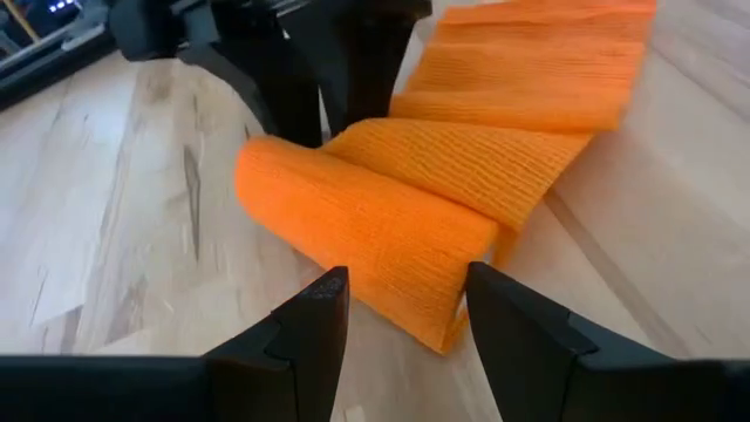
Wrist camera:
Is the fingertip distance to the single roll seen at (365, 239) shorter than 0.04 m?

Yep

